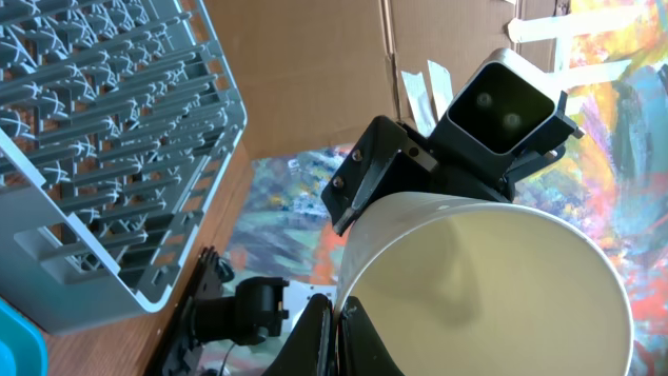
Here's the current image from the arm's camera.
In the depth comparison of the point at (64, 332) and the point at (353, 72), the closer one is the point at (64, 332).
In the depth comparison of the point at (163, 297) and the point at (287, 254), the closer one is the point at (163, 297).
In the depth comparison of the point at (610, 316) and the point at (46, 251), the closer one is the point at (610, 316).
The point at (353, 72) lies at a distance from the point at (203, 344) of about 68.1 centimetres.
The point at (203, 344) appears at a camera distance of 53.0 centimetres.
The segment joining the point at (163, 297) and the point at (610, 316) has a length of 36.8 centimetres.
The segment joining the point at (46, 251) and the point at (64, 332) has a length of 10.9 centimetres.
